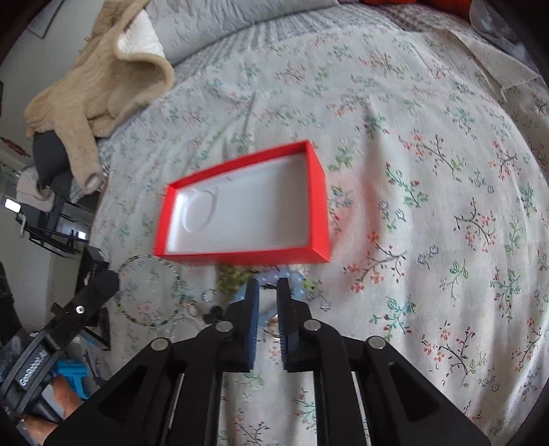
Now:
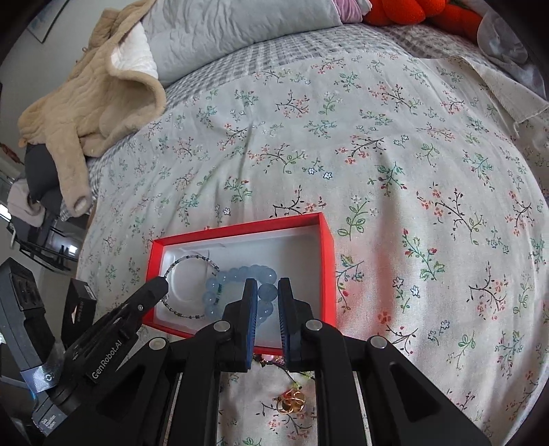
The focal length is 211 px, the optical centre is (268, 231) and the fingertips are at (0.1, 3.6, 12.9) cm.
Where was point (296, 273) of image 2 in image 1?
[291, 195]
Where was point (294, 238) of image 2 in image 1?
[287, 165]
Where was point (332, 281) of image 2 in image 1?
[323, 206]
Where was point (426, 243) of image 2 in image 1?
[408, 176]
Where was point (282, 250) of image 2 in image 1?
[278, 175]
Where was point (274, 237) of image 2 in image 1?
[272, 165]
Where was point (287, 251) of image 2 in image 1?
[282, 176]
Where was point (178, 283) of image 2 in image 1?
[189, 219]
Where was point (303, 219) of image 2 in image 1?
[293, 146]
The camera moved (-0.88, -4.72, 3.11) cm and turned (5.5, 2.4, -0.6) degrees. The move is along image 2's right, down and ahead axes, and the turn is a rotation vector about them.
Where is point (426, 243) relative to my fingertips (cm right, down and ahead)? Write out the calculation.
Match in image 1: (408, 176)
Lens distortion: too large to triangulate
Depth ≈ 14.9 cm
Right of the camera ≈ 14.0 cm
Down from the camera ≈ 1.0 cm
Offset = (right, down, depth) - fingertips = (14.0, 1.0, 14.9) - (0.1, 3.6, 12.9) = (13.9, -2.6, 2.0) cm
Is that point where the fingertips would close? no
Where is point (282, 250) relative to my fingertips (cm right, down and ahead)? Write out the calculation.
Match in image 1: (278, 175)
Lens distortion: small
Without the rotation = (278, 175) rotated by (-5.5, -2.4, 0.6) degrees = (270, 196)
Parallax in y = 196 - 250 = -54 px
Pixels from centre = 196 - 231 = -35 px
Depth = (focal length * move down - pixels from centre * move ahead) / parallax = (211 * (-4.72) - (-35) * 3.11) / (-54) = (-995.92 - (-108.85)) / (-54) = -887.07 / (-54) = 16.4 cm
Right of the camera = (x - centre x) * depth / focal length = (282 - 268) * 16.4 / 211 = 1.1 cm
Down from the camera = (y - centre y) * depth / focal length = (250 - 231) * 16.4 / 211 = 1.5 cm
Offset = (right, down, depth) - fingertips = (1.1, 1.5, 16.4) - (0.1, 3.6, 12.9) = (1.0, -2.1, 3.5) cm
Is that point where the fingertips would close? no
